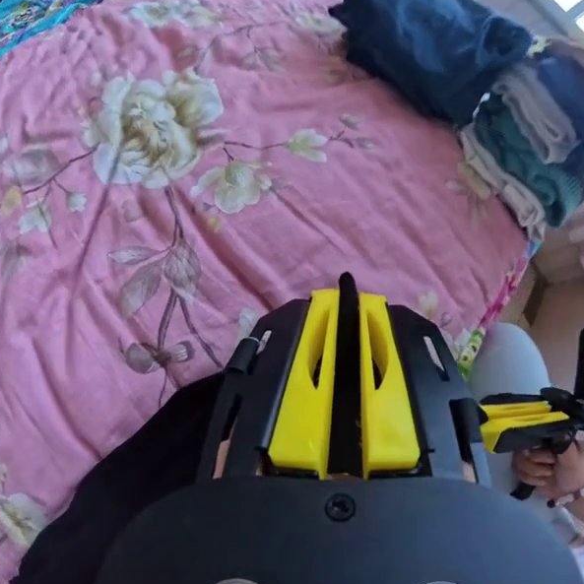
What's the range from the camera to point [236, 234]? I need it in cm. 32.7
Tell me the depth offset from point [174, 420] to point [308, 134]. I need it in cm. 12.0
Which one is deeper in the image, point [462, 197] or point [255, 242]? point [462, 197]
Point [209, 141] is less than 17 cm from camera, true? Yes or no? no
